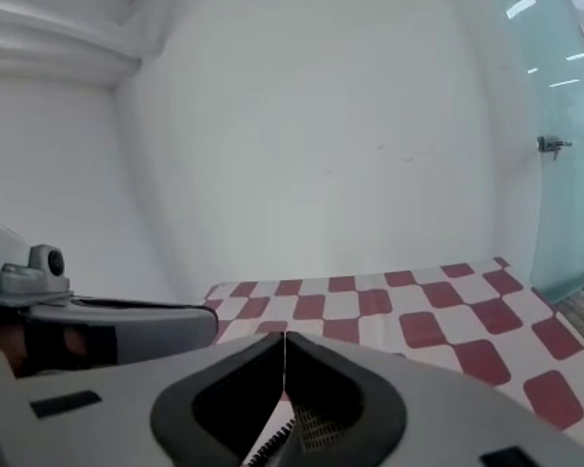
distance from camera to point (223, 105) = 93.2 cm
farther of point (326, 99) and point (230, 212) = Point (230, 212)
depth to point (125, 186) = 114.2 cm
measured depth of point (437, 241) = 94.7 cm
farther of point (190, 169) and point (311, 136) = Point (190, 169)
